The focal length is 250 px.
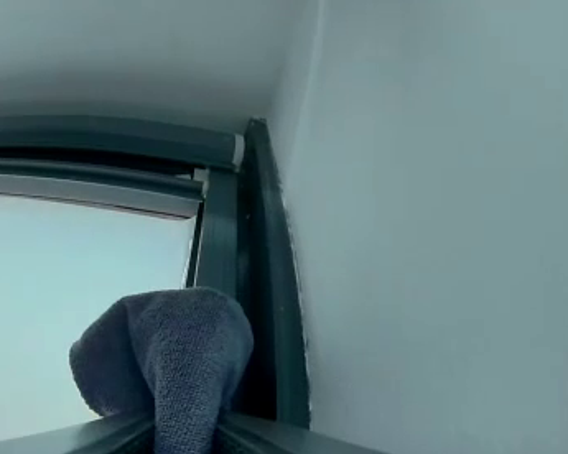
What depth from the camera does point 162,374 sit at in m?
0.07

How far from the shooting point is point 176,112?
33.0 cm

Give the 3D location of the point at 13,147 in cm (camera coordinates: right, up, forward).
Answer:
(-28.7, 11.8, 18.0)

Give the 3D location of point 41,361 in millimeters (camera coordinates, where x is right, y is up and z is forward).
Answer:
(-247, -132, 151)

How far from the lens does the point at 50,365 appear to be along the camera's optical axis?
0.15 meters

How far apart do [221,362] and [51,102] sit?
1.419 feet

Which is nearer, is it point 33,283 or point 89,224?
point 33,283

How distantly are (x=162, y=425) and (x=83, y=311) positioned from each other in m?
0.23

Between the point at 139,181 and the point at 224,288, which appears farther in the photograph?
the point at 139,181

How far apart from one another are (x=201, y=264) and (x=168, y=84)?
10.94 inches

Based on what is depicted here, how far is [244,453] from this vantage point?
59 mm

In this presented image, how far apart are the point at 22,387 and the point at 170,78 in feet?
1.39

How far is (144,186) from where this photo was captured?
25.0 centimetres

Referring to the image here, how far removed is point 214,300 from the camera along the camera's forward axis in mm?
97

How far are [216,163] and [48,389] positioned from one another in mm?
305

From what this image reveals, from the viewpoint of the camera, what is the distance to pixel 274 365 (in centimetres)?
10.9

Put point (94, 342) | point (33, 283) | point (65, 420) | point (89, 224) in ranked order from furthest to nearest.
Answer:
point (89, 224) → point (33, 283) → point (65, 420) → point (94, 342)

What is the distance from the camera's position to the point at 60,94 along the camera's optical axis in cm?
26.1

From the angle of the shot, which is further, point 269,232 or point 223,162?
point 223,162

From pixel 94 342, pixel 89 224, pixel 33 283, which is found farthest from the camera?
pixel 89 224

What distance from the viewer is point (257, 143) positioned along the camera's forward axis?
271mm

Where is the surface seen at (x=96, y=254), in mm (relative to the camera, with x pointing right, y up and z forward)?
(-228, -23, 250)

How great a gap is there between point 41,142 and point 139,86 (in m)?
0.15
